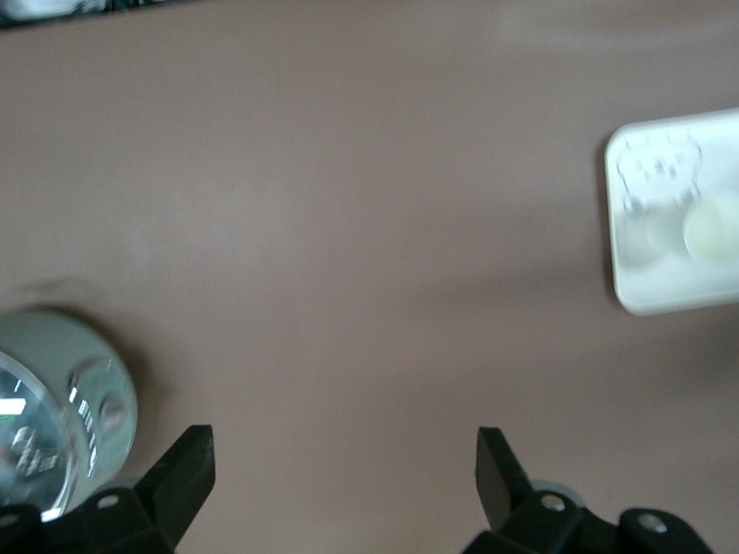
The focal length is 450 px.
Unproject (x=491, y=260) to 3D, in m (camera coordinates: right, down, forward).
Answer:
(0.145, -0.027, 0.550)

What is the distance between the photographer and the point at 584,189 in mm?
541

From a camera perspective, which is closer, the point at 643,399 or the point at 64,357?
the point at 64,357

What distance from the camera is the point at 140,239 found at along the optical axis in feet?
1.77

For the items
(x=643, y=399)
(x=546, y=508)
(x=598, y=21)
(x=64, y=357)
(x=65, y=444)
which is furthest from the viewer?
(x=643, y=399)

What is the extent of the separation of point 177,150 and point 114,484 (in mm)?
415

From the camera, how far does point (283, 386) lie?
1.855 ft

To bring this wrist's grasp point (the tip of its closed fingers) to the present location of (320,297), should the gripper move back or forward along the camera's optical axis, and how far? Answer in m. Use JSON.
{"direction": "forward", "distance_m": 0.388}

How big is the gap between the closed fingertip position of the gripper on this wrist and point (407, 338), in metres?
0.40

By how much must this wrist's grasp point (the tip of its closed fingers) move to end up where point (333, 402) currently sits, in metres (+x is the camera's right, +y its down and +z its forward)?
(-0.041, 0.091, 0.405)

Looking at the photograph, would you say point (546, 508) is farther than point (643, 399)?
No

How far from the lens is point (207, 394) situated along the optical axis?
56.5 centimetres

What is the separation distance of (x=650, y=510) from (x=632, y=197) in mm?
530

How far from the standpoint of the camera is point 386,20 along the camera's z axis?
20.20 inches

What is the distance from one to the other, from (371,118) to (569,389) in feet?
1.38

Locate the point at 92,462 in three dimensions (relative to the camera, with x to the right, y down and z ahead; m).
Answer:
(-0.290, 0.186, 0.458)

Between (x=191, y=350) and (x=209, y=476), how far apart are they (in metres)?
0.44

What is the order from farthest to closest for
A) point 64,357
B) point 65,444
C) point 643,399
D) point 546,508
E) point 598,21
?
point 643,399, point 598,21, point 64,357, point 65,444, point 546,508

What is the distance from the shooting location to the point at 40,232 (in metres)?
0.54

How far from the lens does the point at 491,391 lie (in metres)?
0.57

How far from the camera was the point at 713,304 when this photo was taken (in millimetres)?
561

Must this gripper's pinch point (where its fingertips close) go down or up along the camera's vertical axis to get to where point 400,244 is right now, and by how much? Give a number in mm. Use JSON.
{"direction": "up", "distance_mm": 108}

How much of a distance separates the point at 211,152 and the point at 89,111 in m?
0.15

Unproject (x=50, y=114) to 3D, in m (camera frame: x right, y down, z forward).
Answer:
(-0.379, -0.196, 0.520)

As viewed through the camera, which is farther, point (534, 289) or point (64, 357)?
point (534, 289)

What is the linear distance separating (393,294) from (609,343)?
0.926ft

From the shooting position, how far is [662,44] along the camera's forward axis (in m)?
0.52
